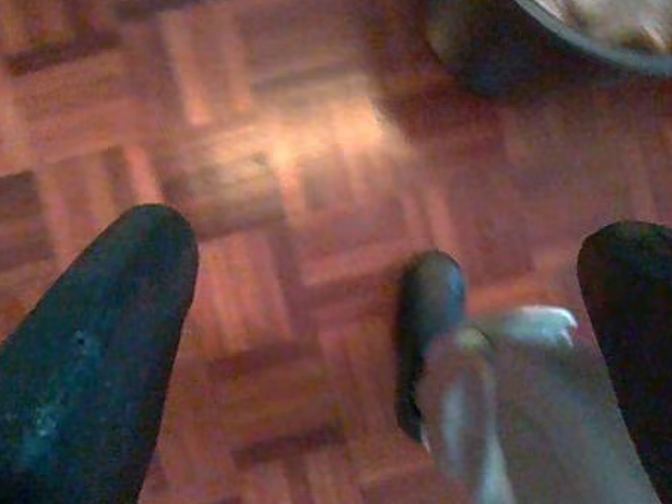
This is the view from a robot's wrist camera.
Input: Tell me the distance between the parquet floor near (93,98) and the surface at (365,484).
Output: 50.5 cm
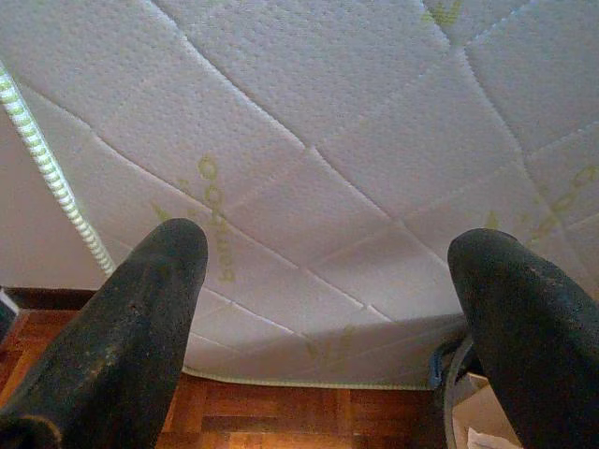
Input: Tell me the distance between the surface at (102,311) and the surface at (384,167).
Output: 24.2 cm
